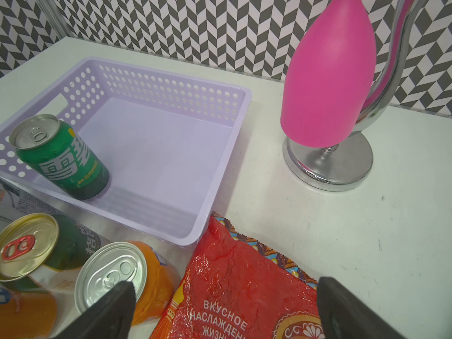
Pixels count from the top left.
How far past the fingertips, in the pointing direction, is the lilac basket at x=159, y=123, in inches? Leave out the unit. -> 12.6
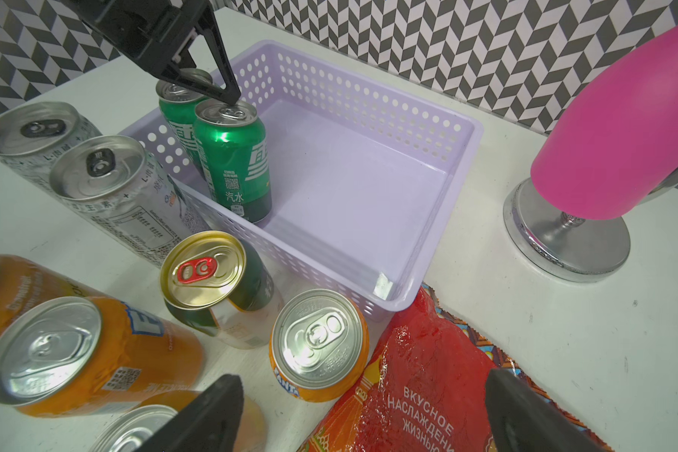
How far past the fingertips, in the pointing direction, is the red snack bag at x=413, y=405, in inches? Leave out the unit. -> 2.3
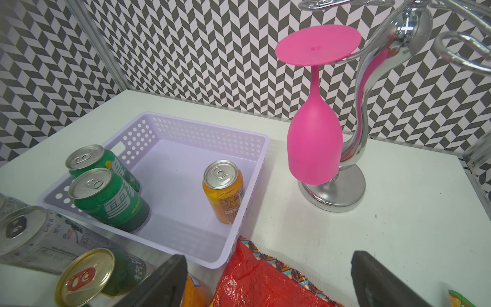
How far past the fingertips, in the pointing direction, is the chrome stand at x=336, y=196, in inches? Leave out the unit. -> 8.7
